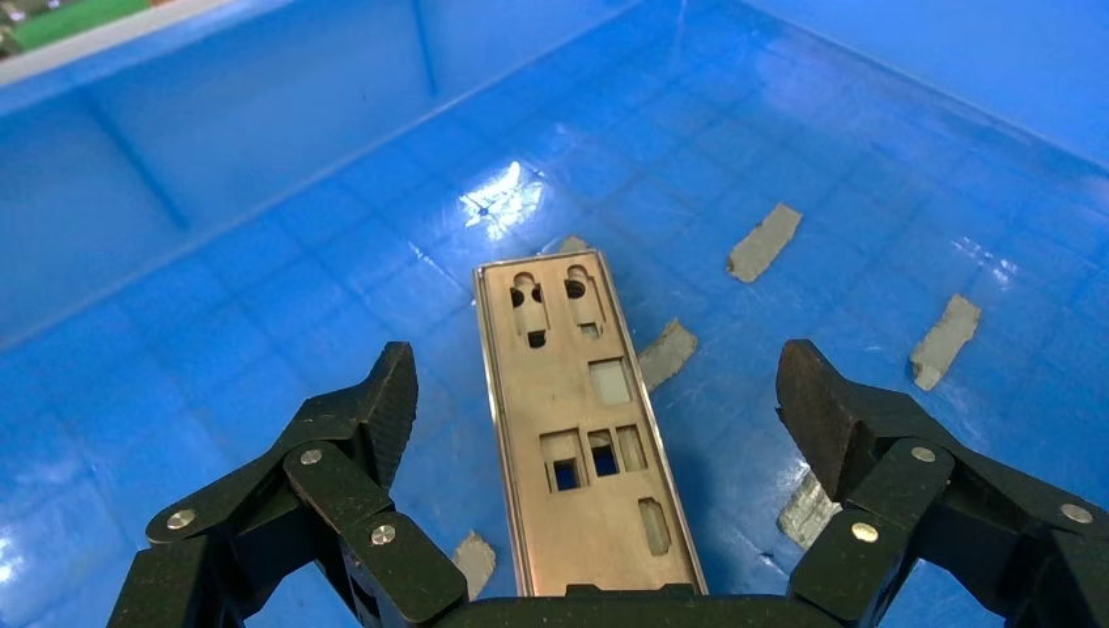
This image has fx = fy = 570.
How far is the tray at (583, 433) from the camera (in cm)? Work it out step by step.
True span ~ 4.7 cm
Opposite edges: (498, 443), (654, 419)
Span in pixels = sqrt((654 - 498)**2 + (443 - 419)**2) = 158 px
Distance = focal length * true span / span in pixels = 570 * 4.7 / 158 = 17.0 cm
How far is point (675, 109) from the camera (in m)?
0.287
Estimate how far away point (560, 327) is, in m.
0.189
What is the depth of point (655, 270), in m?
0.228
